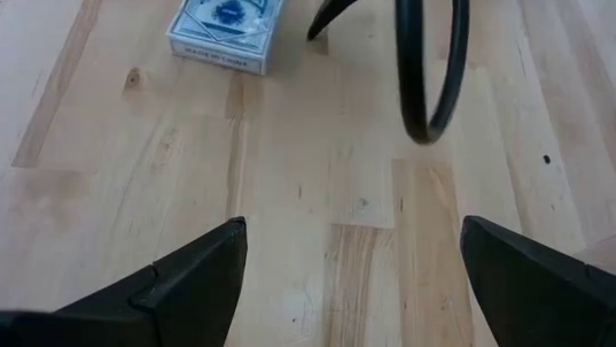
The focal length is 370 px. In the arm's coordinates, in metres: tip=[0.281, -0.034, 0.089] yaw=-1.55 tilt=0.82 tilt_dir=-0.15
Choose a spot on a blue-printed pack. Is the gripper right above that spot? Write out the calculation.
Blue-printed pack: pixel (224, 23)
Where the gripper would land: (308, 285)
Offset right in the image: about -0.063 m
Offset up in the image: about 0.163 m
Image right, in the arm's axes = (cos(yaw), sin(yaw)) = (cos(-1.55), sin(-1.55)) = (0.021, -1.000)
Image up, in the arm's axes = (-sin(yaw), cos(yaw)) = (1.000, 0.021)
Move = offset right * image right + offset up * image up = -0.063 * (0.021, -1.000) + 0.163 * (1.000, 0.021) = (0.162, 0.066) m
New position = tip + move = (0.281, -0.034) + (0.162, 0.066) = (0.443, 0.032) m
Distance to move = sqrt(0.162^2 + 0.066^2) = 0.175 m
Lined up (within 0.02 m)? 0.175 >= 0.02, so no
